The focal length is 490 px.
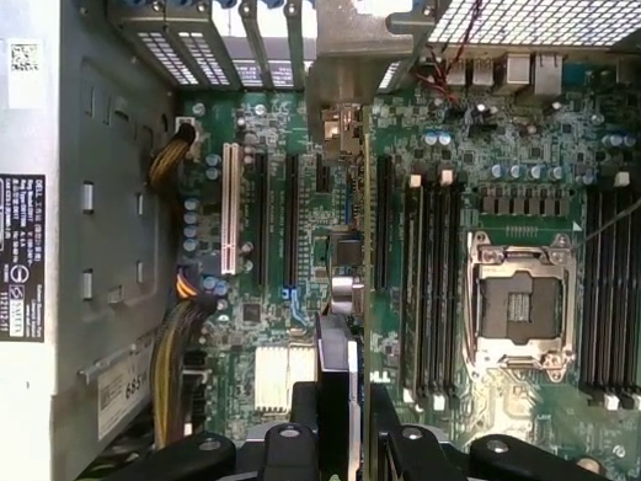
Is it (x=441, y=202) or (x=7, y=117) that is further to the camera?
(x=441, y=202)

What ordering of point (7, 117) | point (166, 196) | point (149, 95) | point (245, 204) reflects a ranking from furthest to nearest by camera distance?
point (245, 204)
point (166, 196)
point (149, 95)
point (7, 117)

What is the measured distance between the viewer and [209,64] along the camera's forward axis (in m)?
0.275

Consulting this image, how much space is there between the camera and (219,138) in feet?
1.064

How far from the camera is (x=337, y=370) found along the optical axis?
140 mm

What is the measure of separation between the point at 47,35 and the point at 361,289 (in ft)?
0.493

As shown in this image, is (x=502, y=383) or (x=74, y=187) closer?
(x=74, y=187)

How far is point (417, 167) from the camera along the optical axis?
327 millimetres

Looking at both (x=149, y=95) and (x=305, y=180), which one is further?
(x=305, y=180)

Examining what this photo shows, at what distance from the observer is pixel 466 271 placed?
13.01 inches

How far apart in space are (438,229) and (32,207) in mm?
239

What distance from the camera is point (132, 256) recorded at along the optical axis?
26.0cm

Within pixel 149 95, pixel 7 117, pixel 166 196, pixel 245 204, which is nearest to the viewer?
pixel 7 117

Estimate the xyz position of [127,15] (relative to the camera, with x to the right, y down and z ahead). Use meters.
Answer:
(-0.087, -0.101, 0.216)

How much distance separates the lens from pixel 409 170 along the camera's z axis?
1.076 ft

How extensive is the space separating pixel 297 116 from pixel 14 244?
0.196 meters

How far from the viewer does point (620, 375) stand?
0.332 meters

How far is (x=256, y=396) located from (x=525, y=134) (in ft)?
0.829

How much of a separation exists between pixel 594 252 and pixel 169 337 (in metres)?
0.281

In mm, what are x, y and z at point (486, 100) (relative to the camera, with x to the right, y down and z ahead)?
(110, -93, 327)

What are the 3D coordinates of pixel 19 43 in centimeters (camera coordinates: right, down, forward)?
(-11.3, -7.4, 17.9)

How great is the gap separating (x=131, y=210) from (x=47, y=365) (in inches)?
3.82

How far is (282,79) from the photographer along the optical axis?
30.4 cm
